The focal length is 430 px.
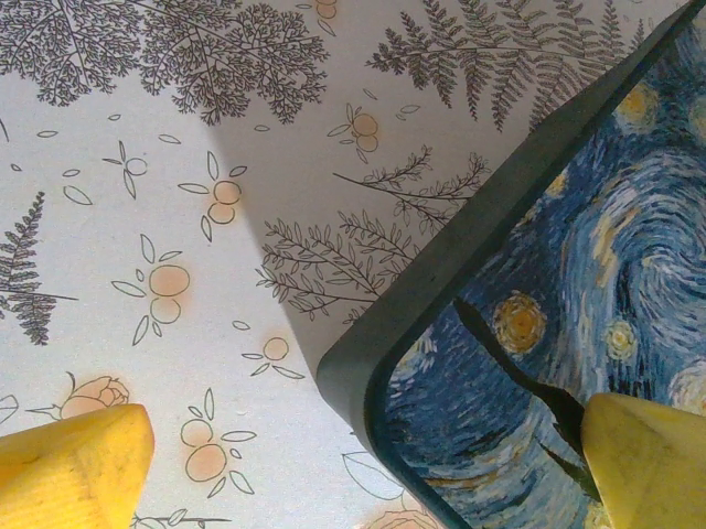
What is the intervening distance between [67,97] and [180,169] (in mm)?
44

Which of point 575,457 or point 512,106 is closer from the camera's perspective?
point 575,457

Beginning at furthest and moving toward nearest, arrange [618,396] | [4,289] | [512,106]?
[512,106]
[4,289]
[618,396]

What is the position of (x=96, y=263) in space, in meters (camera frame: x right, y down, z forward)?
(-0.086, 0.000, 0.141)

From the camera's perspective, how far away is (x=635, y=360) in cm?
10.1

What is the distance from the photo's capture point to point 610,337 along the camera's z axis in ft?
0.33

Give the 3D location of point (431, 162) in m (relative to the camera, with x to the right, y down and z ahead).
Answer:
(0.031, -0.043, 0.179)

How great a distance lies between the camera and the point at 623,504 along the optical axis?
8.1cm

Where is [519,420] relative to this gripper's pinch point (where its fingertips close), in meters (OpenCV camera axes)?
(0.034, 0.000, 0.001)

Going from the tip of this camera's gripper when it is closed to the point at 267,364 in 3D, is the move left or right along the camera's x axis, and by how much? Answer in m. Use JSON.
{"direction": "left", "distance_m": 0.033}

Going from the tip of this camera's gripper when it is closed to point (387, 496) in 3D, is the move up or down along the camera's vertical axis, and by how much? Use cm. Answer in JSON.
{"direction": "down", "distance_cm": 4.8}

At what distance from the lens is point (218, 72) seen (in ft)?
0.53

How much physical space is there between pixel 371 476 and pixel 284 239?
0.297ft

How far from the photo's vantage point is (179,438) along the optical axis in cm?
13.9

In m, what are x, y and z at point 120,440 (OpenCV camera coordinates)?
(-0.047, 0.035, 0.084)

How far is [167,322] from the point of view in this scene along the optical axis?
14.3 cm

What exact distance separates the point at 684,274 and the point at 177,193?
6.15 inches

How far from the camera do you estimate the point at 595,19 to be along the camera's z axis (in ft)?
0.71

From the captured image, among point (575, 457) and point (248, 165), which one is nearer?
point (575, 457)

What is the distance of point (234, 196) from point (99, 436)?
0.10 metres

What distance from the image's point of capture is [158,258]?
14.6 cm

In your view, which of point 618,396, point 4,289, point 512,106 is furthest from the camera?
point 512,106

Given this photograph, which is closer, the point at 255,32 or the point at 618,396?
the point at 618,396

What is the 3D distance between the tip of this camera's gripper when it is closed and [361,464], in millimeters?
69

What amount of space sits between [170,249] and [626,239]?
137 mm

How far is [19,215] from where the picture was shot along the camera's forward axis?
13.8 cm

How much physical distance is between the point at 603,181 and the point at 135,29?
0.544 ft
